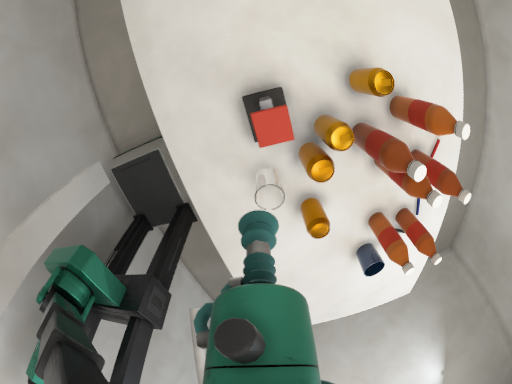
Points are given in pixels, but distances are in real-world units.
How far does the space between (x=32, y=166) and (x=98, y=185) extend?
1.960ft

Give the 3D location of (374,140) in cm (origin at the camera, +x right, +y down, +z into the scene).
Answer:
(24.5, -10.7, 36.1)

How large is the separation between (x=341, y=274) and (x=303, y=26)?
34.44 inches

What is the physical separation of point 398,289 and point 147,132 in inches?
72.94

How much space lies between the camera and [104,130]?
1.089 meters

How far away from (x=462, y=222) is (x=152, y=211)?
3.373m

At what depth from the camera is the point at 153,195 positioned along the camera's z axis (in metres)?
1.105

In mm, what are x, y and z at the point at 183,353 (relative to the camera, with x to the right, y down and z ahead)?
(-613, 1366, 1252)

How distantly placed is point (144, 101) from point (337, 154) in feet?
3.833

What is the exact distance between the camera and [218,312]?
2.41 inches

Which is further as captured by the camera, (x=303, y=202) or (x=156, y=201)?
(x=156, y=201)

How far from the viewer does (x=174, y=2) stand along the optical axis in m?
0.295

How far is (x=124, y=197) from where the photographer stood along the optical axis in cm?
122.2

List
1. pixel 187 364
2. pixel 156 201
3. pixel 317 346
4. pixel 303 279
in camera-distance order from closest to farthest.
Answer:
pixel 303 279, pixel 156 201, pixel 187 364, pixel 317 346

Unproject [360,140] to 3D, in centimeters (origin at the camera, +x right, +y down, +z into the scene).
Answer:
(24.2, -11.9, 41.6)

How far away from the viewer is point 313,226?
0.466m

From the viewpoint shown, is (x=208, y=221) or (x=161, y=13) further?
(x=208, y=221)

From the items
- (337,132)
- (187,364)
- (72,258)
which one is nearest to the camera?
(337,132)

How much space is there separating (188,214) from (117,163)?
0.543 meters

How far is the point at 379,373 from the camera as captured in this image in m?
1.104

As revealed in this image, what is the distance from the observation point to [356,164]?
51.1 cm

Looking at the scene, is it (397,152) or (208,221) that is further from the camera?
(208,221)

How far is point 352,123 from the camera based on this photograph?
0.454 metres
